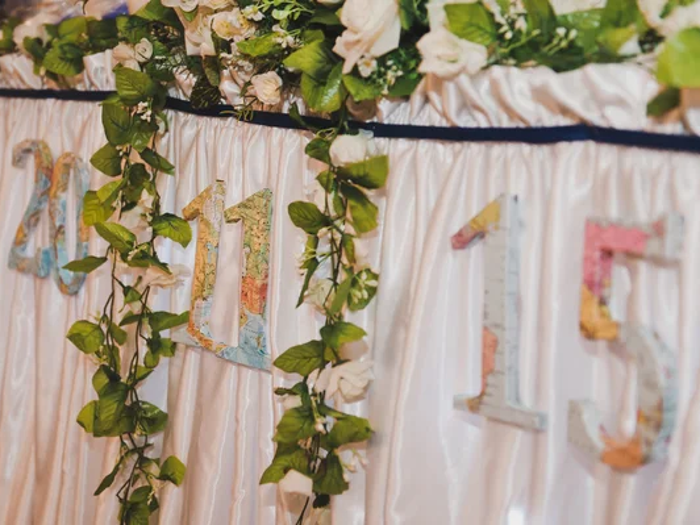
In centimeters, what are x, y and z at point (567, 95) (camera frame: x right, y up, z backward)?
(25, 20, -91)

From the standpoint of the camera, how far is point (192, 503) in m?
1.35

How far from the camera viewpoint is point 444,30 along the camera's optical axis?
95 centimetres

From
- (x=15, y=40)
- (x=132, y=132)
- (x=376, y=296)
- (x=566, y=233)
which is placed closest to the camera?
(x=566, y=233)

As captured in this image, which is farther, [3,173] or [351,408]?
[3,173]

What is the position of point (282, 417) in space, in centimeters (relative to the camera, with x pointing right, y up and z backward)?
(-10, -23, -115)

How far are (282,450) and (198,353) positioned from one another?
0.30m

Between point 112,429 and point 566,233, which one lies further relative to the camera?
point 112,429

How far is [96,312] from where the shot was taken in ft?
4.89

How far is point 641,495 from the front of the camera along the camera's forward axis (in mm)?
917

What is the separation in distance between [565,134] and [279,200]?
48 cm

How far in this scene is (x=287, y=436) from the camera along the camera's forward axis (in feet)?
3.69

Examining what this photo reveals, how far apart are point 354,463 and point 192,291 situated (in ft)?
1.46

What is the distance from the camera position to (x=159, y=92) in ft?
4.49

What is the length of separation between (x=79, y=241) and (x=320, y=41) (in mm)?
756

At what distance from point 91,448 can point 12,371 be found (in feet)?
0.97

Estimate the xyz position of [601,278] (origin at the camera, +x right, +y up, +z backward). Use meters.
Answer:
(0.29, -0.02, -0.90)

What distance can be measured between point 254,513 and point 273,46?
766 mm

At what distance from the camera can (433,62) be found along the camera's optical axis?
95cm

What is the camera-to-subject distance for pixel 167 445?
1434 mm

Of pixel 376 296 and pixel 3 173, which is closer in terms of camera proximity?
pixel 376 296

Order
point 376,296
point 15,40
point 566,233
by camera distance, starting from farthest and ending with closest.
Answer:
point 15,40 → point 376,296 → point 566,233

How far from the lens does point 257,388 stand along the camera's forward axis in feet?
4.26
